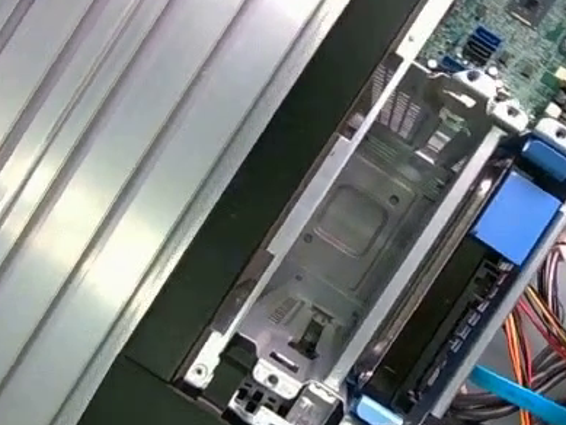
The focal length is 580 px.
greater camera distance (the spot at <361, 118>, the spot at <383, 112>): spot at <383, 112>
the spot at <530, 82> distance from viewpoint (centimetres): 32.4
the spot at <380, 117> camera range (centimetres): 31.7
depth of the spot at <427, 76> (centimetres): 19.8
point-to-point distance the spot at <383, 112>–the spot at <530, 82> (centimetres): 9.6
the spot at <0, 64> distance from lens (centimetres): 38.8
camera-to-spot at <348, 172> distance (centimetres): 35.1
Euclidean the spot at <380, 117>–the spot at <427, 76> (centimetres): 11.9
